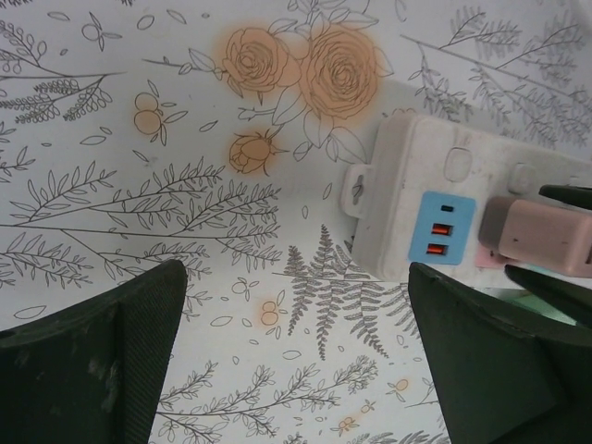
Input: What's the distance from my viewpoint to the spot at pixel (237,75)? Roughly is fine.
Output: approx. 0.16 m
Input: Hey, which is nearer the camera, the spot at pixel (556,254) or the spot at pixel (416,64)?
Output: the spot at pixel (556,254)
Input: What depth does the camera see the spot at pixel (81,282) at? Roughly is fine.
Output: approx. 0.15 m
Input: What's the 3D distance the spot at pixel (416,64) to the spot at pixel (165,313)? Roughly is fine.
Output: approx. 0.17 m
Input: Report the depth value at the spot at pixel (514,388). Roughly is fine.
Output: approx. 0.08 m
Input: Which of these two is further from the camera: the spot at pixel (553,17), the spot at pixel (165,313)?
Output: the spot at pixel (553,17)
